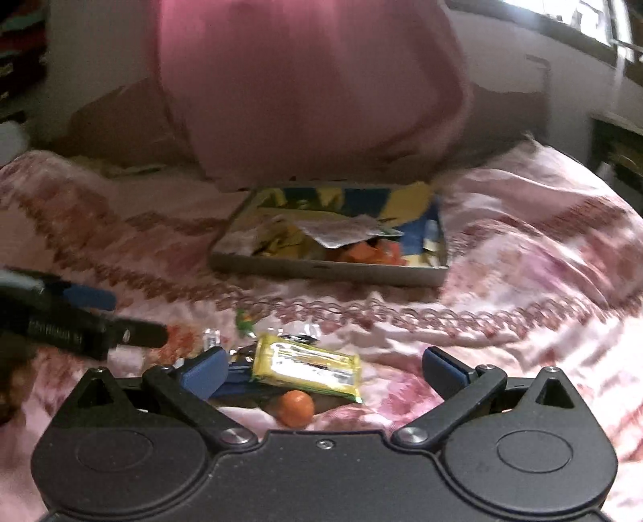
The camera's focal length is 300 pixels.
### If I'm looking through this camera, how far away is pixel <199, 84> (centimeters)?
Approximately 65.6 centimeters.

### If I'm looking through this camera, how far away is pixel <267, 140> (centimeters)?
Approximately 75.5 centimeters.

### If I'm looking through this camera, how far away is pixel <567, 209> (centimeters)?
Approximately 38.8 centimeters.

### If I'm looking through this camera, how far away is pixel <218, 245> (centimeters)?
Approximately 40.7 centimeters.

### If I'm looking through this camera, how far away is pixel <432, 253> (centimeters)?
Approximately 43.4 centimeters.

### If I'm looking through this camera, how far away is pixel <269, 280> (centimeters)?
Approximately 42.2 centimeters.

